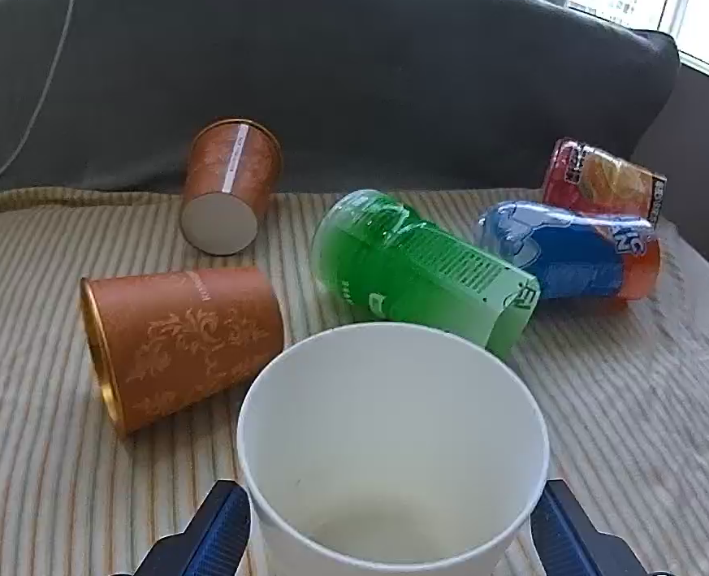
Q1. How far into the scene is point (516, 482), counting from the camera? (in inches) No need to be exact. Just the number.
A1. 5

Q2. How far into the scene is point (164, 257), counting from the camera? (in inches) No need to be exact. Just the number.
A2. 13

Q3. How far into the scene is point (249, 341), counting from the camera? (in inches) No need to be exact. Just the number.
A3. 9

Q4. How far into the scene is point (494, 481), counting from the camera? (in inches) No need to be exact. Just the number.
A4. 5

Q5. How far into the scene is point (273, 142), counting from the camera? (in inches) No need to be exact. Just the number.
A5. 14

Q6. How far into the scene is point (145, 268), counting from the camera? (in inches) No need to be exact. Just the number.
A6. 13

